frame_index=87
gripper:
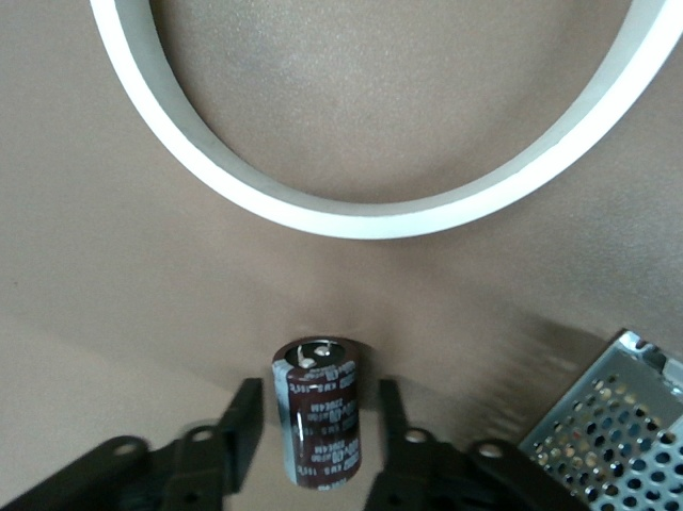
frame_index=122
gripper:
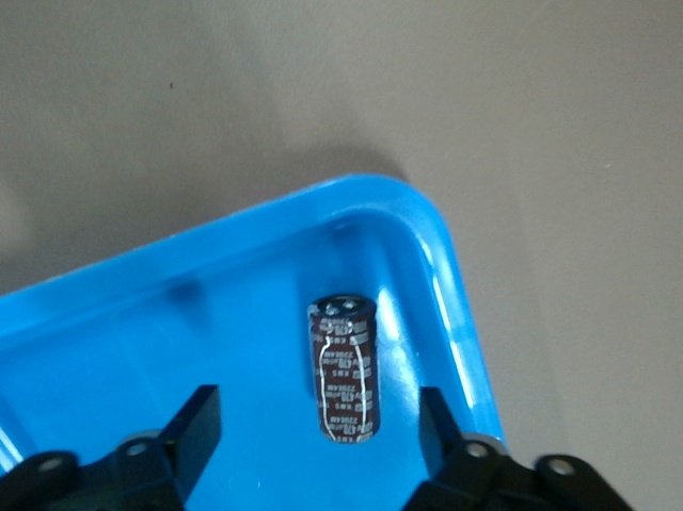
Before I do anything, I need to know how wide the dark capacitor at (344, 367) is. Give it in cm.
2.7 cm
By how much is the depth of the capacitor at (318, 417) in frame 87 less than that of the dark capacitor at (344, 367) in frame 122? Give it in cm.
3.6 cm
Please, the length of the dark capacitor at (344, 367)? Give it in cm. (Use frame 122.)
6.8 cm
